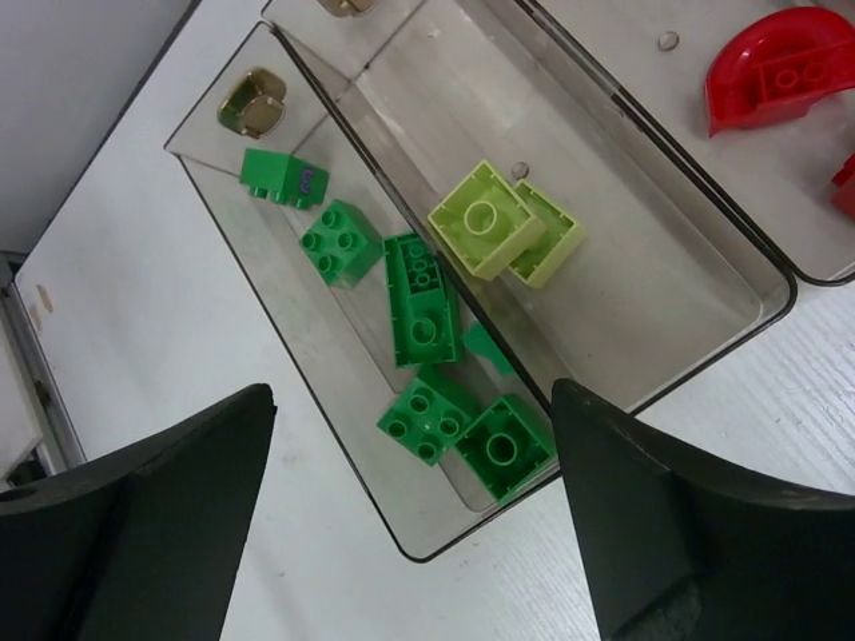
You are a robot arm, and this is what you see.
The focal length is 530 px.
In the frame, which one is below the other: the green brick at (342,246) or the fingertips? The fingertips
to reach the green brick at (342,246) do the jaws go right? Nope
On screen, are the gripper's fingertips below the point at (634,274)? Yep
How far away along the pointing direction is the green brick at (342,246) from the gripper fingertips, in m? 0.114m
